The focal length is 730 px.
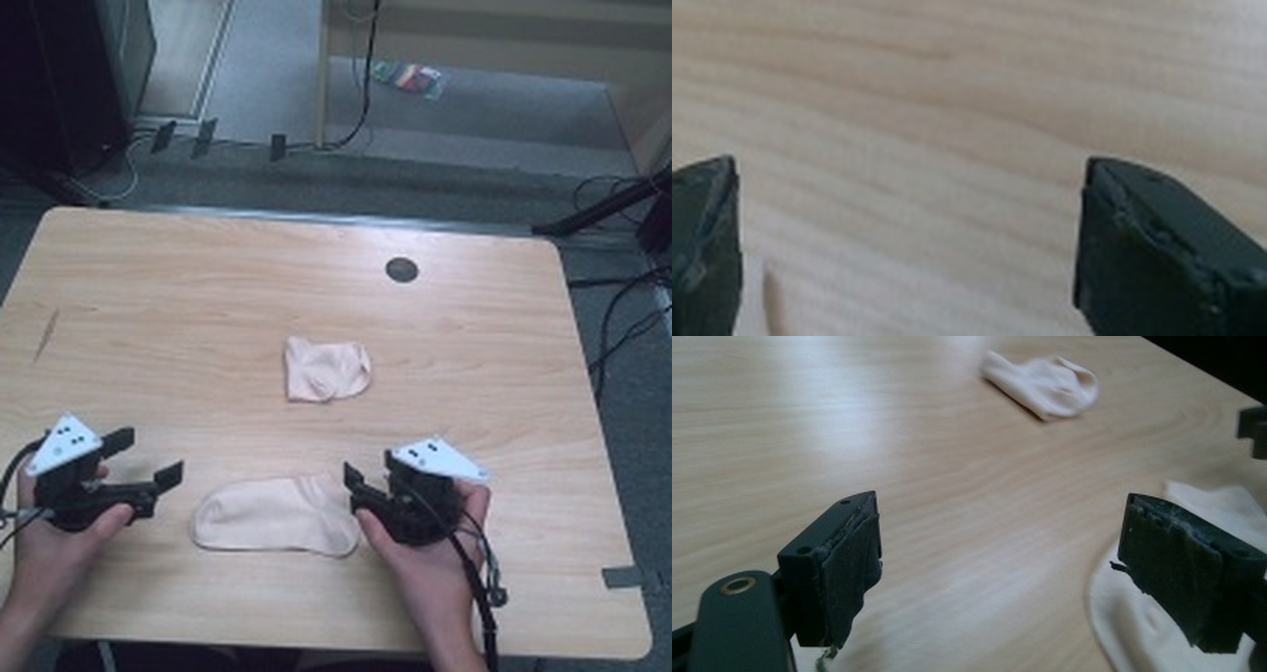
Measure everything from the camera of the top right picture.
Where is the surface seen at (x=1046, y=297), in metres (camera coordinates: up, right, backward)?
(-0.025, 0.014, -0.148)

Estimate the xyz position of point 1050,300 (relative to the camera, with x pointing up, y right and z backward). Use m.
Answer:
(-0.026, 0.015, -0.147)

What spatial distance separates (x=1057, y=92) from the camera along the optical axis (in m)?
0.178

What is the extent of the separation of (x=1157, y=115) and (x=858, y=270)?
0.247 ft

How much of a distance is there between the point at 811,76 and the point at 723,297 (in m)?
0.111

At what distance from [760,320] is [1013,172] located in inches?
2.49

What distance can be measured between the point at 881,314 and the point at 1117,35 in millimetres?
92

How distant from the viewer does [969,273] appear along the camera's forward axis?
0.151 meters

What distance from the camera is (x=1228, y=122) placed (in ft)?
0.559

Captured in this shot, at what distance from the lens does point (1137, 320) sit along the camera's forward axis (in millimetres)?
88

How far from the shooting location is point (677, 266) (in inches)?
2.73

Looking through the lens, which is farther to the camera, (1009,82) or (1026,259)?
(1009,82)

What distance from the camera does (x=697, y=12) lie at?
20.5cm

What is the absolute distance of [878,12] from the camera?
0.653 ft

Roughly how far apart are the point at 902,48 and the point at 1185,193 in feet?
0.366

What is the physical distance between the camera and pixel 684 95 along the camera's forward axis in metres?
0.186

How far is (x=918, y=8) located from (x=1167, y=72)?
0.215ft

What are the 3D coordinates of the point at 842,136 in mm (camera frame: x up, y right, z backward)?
(8, -31, -174)

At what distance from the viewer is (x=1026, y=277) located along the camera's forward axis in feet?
0.493

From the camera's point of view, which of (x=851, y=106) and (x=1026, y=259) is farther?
(x=851, y=106)
